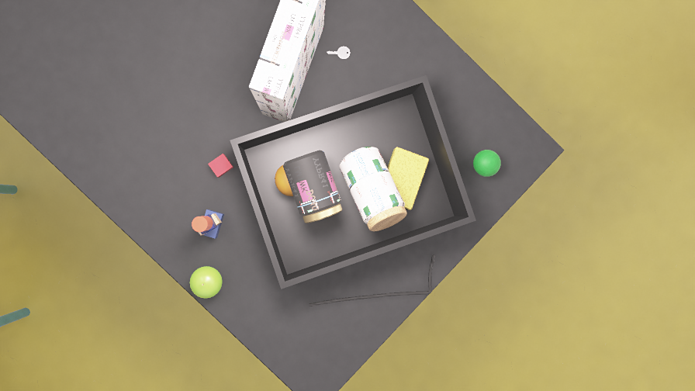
[INFO] the surface at <306, 361> depth from viewpoint: 4.1 feet
[INFO] direct distance the key near <341, 53>–the ball near <486, 163>: 1.3 feet
[INFO] camera proximity the surface at <156, 332> vs the sponge near <407, 174>: The sponge near <407, 174>
[INFO] camera-to-key near <341, 53> distance: 4.2 feet
[INFO] foreground pick, the block near <220, 165> vs the surface at <260, 93>: The surface at <260, 93>
